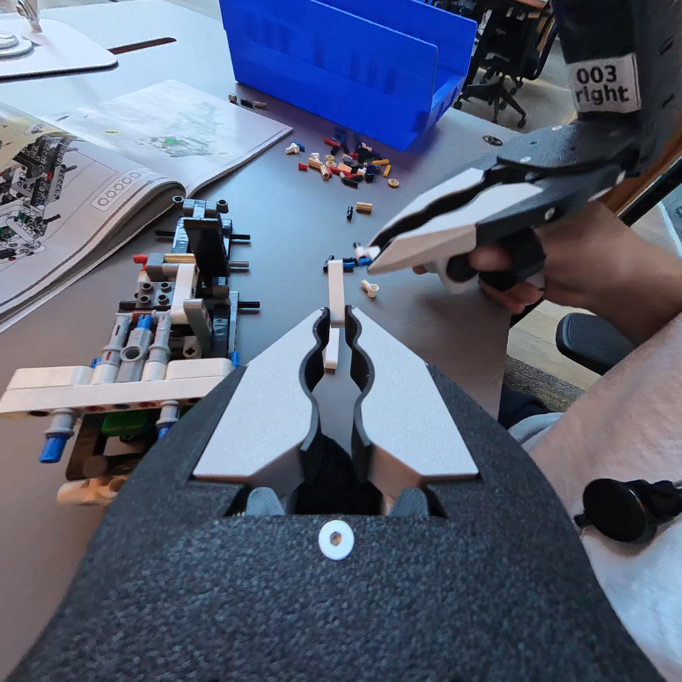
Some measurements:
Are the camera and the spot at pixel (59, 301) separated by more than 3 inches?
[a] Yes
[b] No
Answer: a
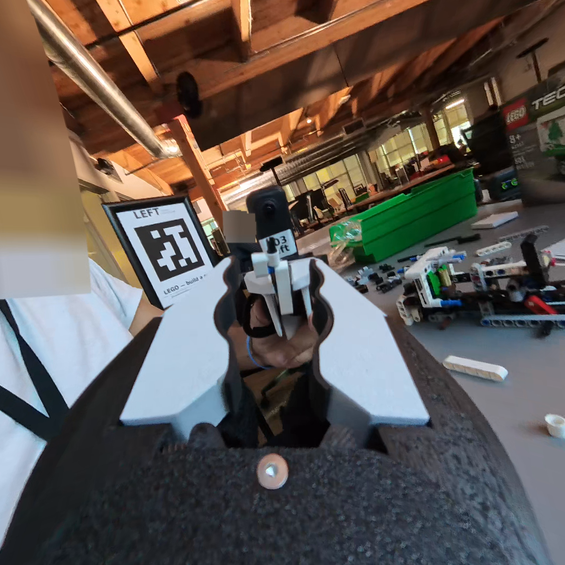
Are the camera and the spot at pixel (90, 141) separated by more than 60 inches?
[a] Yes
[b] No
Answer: a
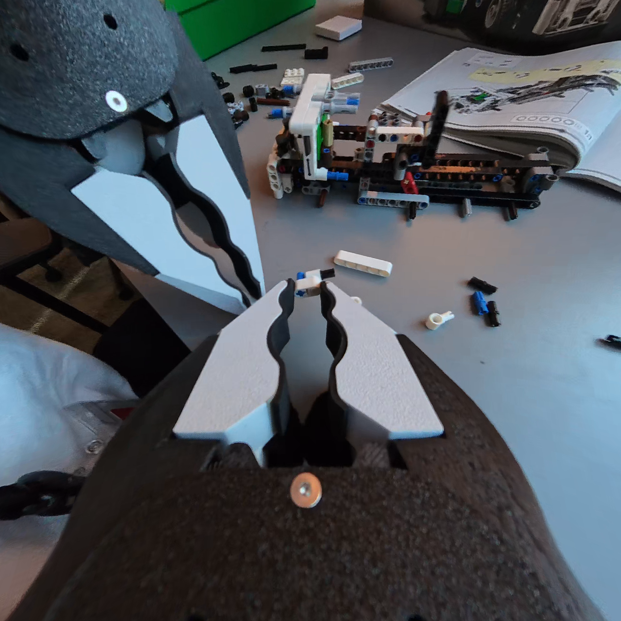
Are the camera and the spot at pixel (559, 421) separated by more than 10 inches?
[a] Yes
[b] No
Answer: b
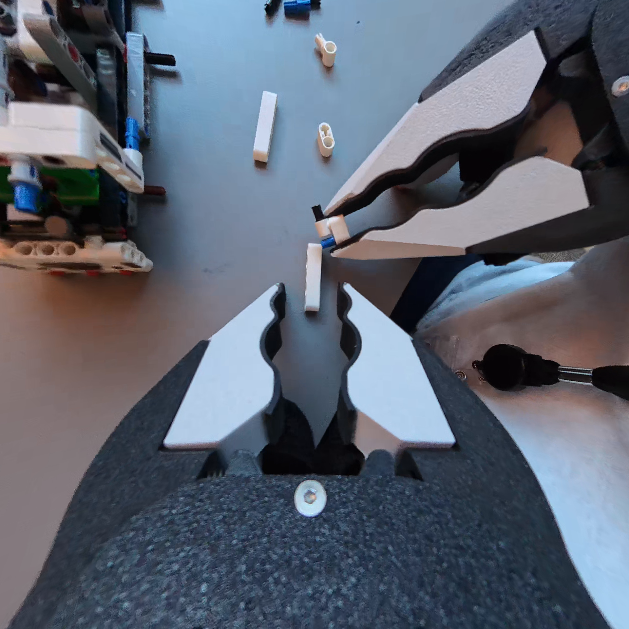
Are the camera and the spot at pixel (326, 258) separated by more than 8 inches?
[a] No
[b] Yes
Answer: a
